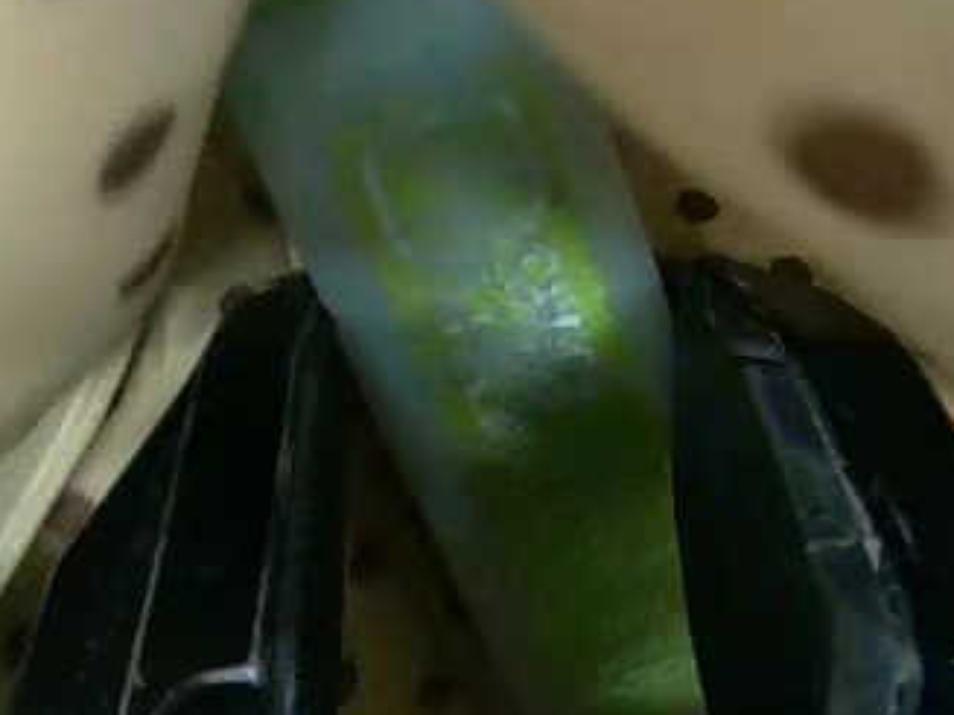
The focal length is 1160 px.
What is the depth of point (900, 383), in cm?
7.4
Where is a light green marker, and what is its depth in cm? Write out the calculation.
Pixel: (471, 281)
Endpoints: (347, 357), (638, 215)
Apparent size = sqrt((638 - 347)^2 + (357 - 215)^2) = 324 px
Actual size: about 2.4 cm
Depth = focal length * actual size / apparent size = 1160 * 2.4 / 324 = 8.6 cm
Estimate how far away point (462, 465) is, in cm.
8.8
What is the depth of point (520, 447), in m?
0.09
